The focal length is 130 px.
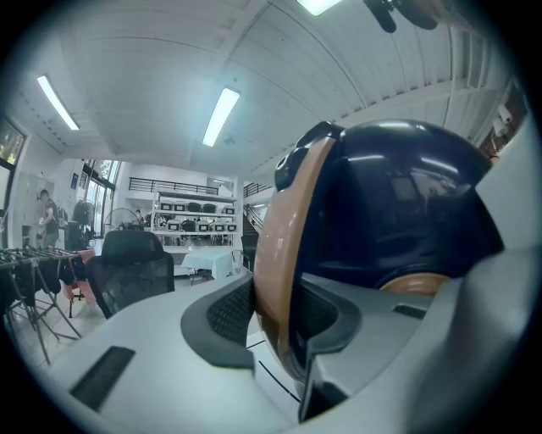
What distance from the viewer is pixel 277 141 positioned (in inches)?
94.99

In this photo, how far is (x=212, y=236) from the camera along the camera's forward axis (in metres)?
5.626

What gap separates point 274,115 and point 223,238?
5.347 metres

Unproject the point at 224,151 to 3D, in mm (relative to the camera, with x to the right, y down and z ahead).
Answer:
(-1014, -1400, 2645)

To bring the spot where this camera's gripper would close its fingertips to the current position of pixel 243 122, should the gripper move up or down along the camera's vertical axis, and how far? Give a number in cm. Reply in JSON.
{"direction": "up", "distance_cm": 155.3}

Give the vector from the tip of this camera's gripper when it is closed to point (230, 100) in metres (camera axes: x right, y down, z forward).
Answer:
(-0.429, -1.275, 0.977)

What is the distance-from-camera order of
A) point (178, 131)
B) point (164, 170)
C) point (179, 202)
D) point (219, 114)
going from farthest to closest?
point (164, 170) > point (179, 202) > point (178, 131) > point (219, 114)

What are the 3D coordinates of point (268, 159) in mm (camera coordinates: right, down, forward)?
(-42, -1374, 3148)

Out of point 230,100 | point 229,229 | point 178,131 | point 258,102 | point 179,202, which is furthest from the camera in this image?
point 229,229

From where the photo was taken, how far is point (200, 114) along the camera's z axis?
149.6 centimetres

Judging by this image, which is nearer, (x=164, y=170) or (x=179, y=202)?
(x=179, y=202)

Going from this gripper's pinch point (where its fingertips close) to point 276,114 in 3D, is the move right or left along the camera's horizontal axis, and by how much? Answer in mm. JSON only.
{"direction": "right", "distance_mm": 98}

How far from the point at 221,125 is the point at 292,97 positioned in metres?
1.044

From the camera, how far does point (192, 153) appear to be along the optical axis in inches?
100.95

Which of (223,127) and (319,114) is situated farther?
(223,127)

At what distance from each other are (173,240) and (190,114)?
12.051 ft

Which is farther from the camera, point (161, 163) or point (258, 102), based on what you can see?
point (161, 163)

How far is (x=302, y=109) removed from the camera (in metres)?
1.578

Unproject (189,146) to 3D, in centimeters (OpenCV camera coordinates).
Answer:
(-161.1, -134.1, 214.4)

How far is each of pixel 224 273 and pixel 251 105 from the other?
2719 millimetres

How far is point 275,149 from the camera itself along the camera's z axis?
2.687 m

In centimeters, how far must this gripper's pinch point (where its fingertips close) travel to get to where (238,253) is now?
336.1

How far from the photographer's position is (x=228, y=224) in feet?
9.884

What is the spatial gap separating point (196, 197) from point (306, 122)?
8.932 feet

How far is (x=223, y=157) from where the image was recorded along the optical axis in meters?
2.893

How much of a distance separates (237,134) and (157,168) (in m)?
6.602

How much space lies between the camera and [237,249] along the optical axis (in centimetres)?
305.7
